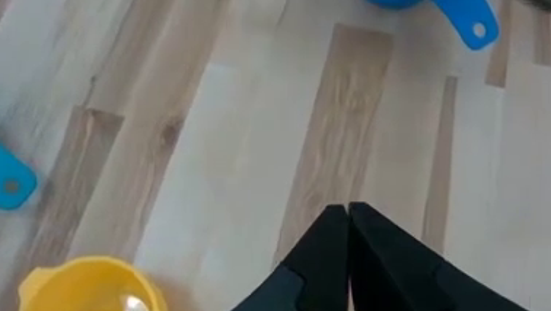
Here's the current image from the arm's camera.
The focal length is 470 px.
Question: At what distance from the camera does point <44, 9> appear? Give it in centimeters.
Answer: 38.9 centimeters

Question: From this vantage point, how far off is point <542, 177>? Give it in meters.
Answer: 0.313 meters

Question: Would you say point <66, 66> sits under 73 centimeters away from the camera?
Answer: yes

